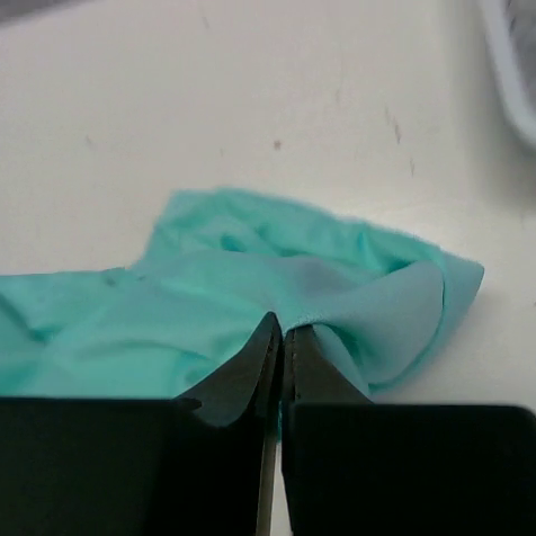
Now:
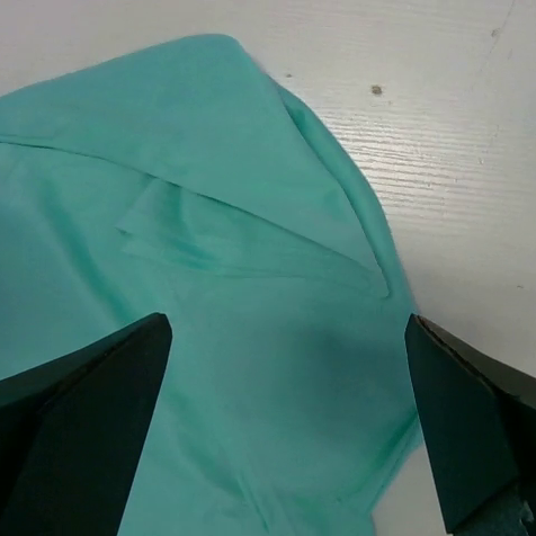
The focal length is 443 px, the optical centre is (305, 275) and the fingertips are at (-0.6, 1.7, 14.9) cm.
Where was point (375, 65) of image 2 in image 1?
[272, 132]
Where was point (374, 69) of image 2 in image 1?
[271, 135]
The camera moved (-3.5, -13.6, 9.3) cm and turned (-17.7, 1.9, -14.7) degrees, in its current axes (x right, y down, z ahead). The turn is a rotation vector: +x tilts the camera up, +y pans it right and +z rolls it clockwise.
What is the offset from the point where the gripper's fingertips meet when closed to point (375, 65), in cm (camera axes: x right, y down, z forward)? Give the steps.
In image 1: (272, 132)
Lens distortion: small
Without the rotation = (272, 132) rotated by (17.7, -1.9, 14.7) degrees = (314, -48)
Shift in y = -48 - 65 = -113 px
Pixels from centre = -48 - 275 = -323 px
Depth = (focal length × move down - pixels from centre × move ahead) / shift = (443 × (-13.6) - (-323) × 9.3) / (-113) = (-6024.8 - (-3003.9)) / (-113) = -3020.9 / (-113) = 26.7 cm
Right of the camera ≈ 4.3 cm
Down from the camera ≈ -12.8 cm
Offset = (right, down, depth) - fingertips = (4.3, -12.8, 26.7) - (-0.6, 1.7, 14.9) = (4.9, -14.5, 11.8) cm
Between the fingers? no
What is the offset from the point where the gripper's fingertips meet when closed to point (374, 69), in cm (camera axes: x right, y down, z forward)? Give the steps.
In image 1: (271, 135)
Lens distortion: small
Without the rotation = (271, 135) rotated by (17.7, -1.9, 14.7) degrees = (312, -44)
Shift in y = -44 - 69 = -113 px
Pixels from centre = -44 - 275 = -319 px
Depth = (focal length × move down - pixels from centre × move ahead) / shift = (443 × (-13.6) - (-319) × 9.3) / (-113) = (-6024.8 - (-2966.7)) / (-113) = -3058.1 / (-113) = 27.1 cm
Right of the camera = (x - centre x) × depth / focal length = (374 - 305) × 27.1 / 443 = 4.2 cm
Down from the camera = (y - centre y) × depth / focal length = (69 - 275) × 27.1 / 443 = -12.6 cm
Offset = (right, down, depth) - fingertips = (4.2, -12.6, 27.1) - (-0.6, 1.7, 14.9) = (4.8, -14.3, 12.2) cm
Between the fingers? no
